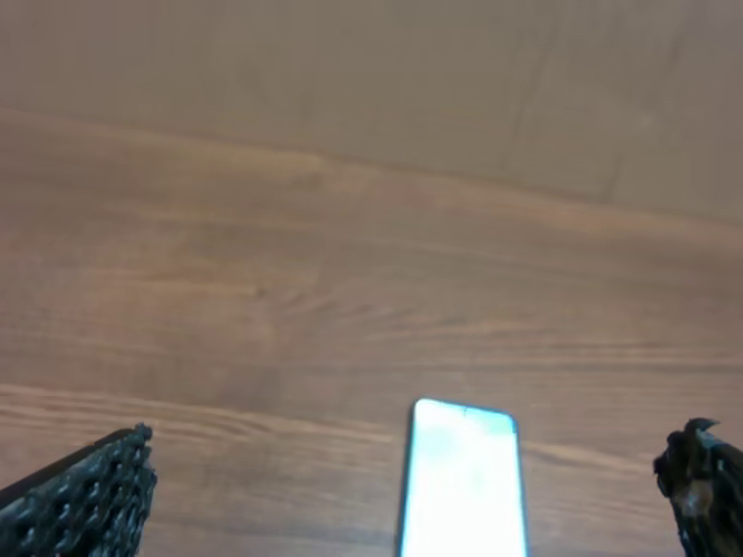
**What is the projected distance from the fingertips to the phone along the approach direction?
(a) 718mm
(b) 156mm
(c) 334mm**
b

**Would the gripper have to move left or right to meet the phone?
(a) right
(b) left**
a

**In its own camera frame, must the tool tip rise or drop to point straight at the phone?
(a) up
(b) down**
b

